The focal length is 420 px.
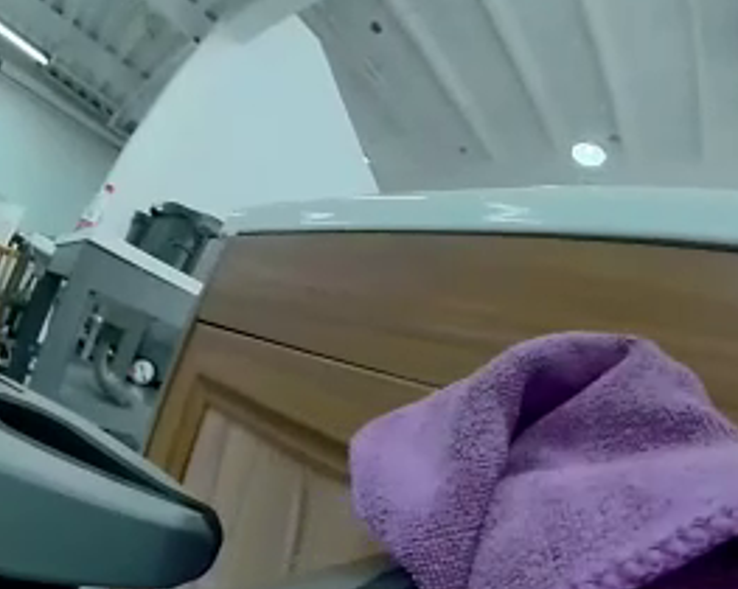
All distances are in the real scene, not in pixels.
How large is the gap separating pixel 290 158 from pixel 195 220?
179.8cm

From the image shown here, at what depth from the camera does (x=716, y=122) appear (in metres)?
4.29

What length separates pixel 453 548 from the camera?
77 mm

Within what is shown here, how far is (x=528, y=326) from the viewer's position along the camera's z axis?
0.15m

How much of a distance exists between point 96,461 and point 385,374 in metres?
0.12

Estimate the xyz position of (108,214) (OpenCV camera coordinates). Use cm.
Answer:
(-175.2, -54.8, 279.0)

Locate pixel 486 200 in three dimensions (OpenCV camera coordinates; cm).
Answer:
(5.2, -4.4, 18.7)

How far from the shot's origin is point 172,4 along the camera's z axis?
3.10m

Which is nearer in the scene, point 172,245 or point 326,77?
point 172,245

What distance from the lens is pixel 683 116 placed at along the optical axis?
14.987ft

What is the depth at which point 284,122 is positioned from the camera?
4.02 metres

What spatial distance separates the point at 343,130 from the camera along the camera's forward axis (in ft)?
15.59

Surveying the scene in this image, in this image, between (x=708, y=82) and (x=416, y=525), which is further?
(x=708, y=82)

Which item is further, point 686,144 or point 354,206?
point 686,144

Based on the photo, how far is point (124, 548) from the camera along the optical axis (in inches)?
4.14

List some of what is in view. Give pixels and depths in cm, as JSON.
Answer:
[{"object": "cloth", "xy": [562, 492], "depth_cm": 7.3}]

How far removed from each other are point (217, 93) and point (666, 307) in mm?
3795

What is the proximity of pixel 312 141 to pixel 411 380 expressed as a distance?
4527 mm
